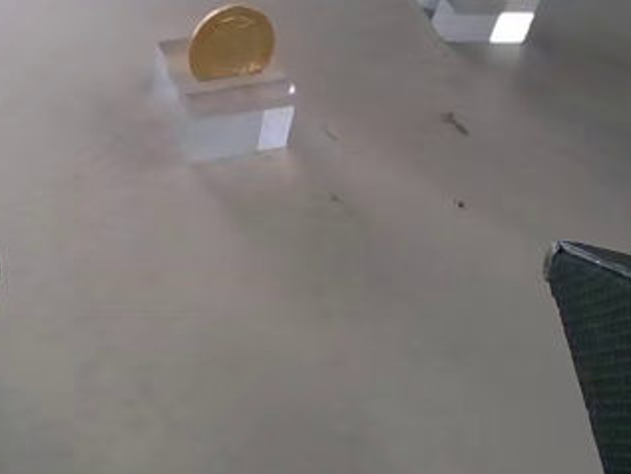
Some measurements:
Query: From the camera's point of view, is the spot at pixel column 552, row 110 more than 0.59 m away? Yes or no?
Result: no
